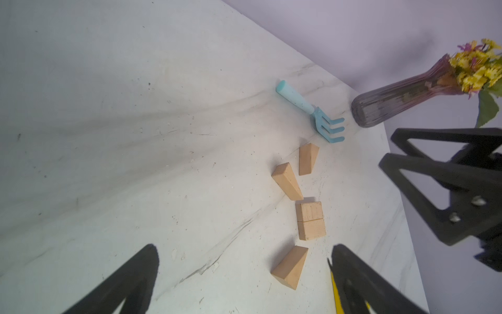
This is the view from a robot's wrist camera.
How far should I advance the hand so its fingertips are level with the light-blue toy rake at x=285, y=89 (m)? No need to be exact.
0.32
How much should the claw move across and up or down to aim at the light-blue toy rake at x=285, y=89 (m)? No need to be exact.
0.08 right, then 0.04 up
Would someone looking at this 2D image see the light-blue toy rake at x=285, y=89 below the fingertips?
no
